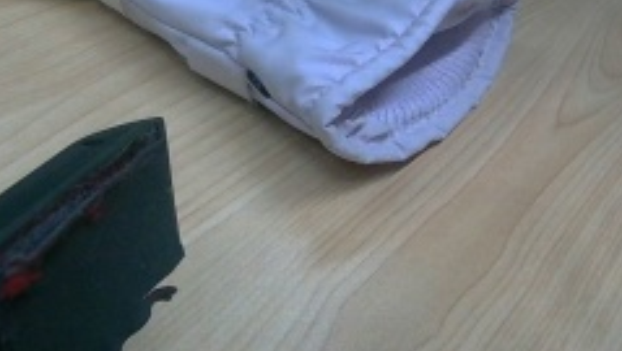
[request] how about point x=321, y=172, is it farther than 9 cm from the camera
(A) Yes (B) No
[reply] A
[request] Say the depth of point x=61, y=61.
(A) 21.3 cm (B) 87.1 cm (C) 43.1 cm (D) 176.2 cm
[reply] A
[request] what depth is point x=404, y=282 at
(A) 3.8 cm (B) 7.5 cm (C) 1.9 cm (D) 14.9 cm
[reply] D
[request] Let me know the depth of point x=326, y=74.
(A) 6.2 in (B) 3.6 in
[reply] A
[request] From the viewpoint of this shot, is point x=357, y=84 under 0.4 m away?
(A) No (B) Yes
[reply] B
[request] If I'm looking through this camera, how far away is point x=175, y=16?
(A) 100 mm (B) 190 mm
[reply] B
